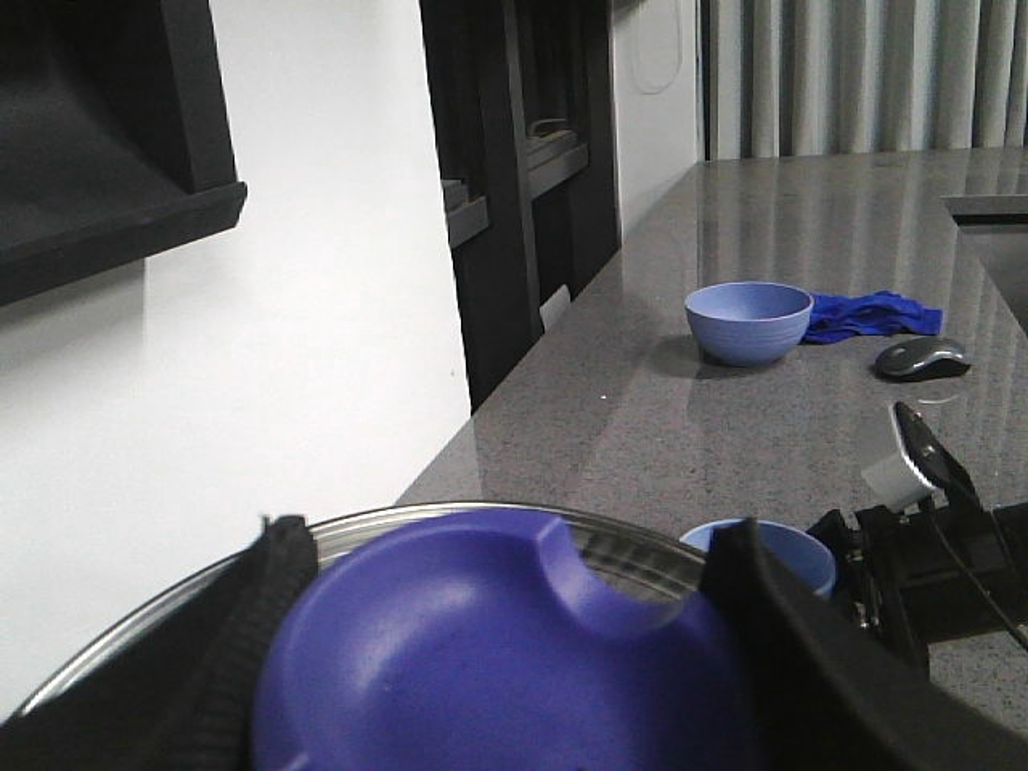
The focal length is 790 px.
Q1. False or true: from the camera, it is false that the blue lid knob is left of the grey mouse?
A1. False.

Q2. If the blue lid knob and the grey mouse were lined up directly in front of the lens without changing how far each is from it, which would stay fully visible, the blue lid knob or the grey mouse?
A2. The blue lid knob.

Q3. If you counted objects on each side of the photo's vertical midline, which side's count, left or right, would include the grey mouse?
A3. Right.

Q4. In a left-right mirrored copy of this photo, which side shows the blue cloth at (868, 314), right or left?
A4. Left.

Q5. Suppose a radar at the camera lens pinged once. Would the echo off the grey mouse arrive after the echo off the blue lid knob?
A5. Yes.

Q6. Cropping away the half of the image with the blue cloth at (868, 314), which half would be kept, right or left?
A6. Left.

